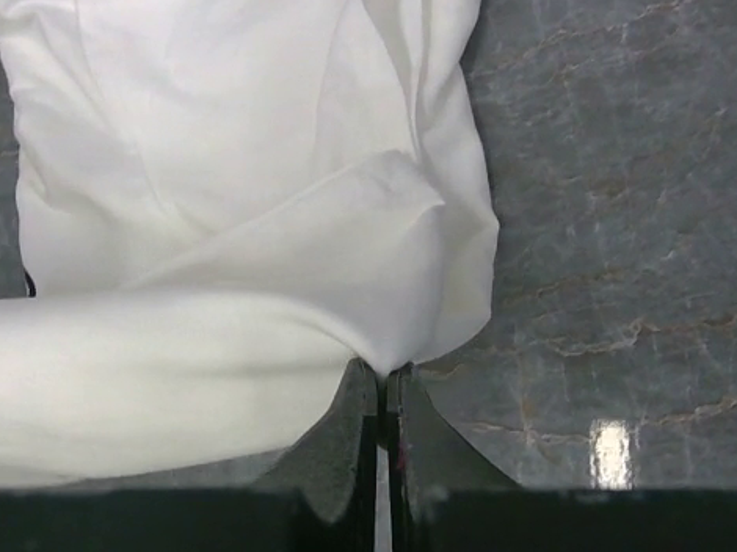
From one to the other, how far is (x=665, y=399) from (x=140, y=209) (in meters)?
0.273

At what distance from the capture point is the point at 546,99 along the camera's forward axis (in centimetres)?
30.0

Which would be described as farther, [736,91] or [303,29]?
[303,29]

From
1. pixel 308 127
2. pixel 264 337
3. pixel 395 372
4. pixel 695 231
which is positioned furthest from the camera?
pixel 308 127

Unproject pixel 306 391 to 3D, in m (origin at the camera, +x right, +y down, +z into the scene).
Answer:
(-0.016, 0.030, 0.161)

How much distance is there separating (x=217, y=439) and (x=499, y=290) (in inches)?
6.38

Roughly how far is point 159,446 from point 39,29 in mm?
290

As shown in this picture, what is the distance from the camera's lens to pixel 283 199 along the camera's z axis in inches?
12.23

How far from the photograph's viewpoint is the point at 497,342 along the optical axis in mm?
284

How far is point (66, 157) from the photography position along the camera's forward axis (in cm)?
34.0

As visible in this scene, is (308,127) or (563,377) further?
(308,127)

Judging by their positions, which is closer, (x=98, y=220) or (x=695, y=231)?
(x=695, y=231)

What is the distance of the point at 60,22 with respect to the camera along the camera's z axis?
35.3cm

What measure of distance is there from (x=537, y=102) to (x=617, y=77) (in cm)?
3.9

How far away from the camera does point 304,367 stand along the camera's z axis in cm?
15.8

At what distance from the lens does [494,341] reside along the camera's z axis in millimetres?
285

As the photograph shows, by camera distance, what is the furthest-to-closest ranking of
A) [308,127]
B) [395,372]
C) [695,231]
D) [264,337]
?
[308,127] → [695,231] → [264,337] → [395,372]

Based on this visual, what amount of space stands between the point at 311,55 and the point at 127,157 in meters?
0.114

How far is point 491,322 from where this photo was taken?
0.941 feet

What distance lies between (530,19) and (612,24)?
0.040m

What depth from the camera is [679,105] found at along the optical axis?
11.15 inches

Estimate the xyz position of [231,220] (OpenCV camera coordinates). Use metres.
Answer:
(-0.069, -0.028, 0.314)

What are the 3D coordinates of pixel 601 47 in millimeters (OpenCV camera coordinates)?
(115, -112, 298)
